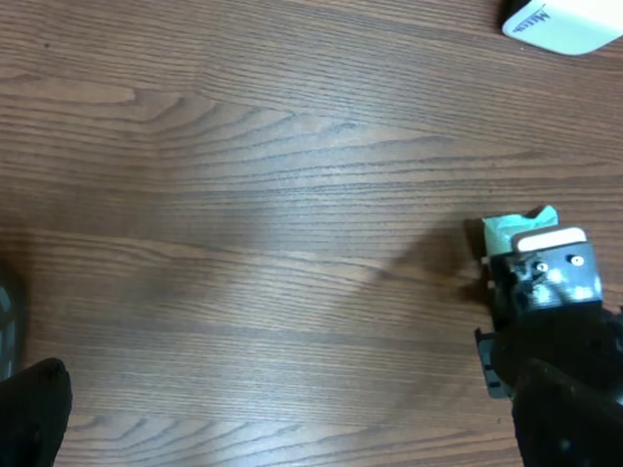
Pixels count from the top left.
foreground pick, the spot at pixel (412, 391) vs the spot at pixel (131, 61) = the spot at pixel (131, 61)
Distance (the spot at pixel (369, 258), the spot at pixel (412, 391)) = 141mm
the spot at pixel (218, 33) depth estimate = 342mm
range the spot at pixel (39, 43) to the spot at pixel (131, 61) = 71mm
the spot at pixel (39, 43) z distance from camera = 317mm
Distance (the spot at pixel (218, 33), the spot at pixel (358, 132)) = 144mm
